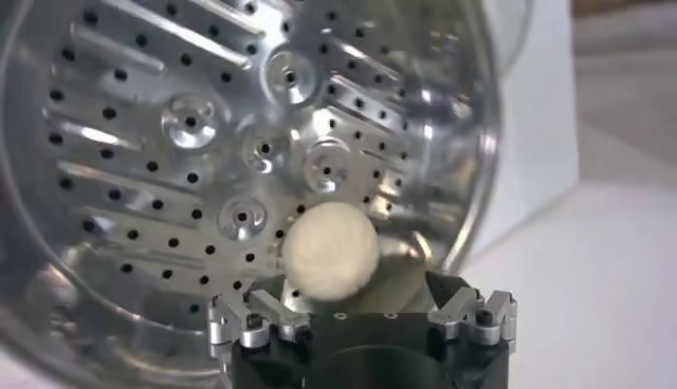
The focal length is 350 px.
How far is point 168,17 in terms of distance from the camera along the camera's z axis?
201mm

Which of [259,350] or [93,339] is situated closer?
[259,350]

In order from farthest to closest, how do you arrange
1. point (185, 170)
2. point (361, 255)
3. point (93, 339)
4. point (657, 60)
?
1. point (657, 60)
2. point (361, 255)
3. point (185, 170)
4. point (93, 339)

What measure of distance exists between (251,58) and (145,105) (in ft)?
0.231

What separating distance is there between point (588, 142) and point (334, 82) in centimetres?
83.3

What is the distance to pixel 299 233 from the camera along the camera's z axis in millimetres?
249

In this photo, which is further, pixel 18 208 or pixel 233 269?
pixel 233 269

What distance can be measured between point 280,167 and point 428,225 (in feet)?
0.404

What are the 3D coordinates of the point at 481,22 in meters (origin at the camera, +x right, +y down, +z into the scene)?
(0.086, -0.109, 0.216)

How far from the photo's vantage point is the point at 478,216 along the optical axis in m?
0.253

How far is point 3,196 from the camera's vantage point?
0.186 meters

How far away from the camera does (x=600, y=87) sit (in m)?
1.126

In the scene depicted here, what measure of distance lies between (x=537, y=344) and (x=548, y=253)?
17.9 centimetres

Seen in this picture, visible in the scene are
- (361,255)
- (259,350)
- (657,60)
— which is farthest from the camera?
(657,60)

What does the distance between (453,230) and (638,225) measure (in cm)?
48.2

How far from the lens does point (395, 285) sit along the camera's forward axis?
271 mm

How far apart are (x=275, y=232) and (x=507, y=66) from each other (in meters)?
0.436

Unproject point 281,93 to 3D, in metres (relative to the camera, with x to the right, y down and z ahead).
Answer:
(-0.041, -0.072, 0.240)

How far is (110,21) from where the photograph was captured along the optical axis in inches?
7.45

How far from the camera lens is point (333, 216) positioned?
0.253 metres

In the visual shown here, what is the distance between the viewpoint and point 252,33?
0.222 m

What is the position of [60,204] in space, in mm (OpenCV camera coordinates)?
(-164, 3, 203)

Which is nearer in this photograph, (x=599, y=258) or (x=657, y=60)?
(x=599, y=258)
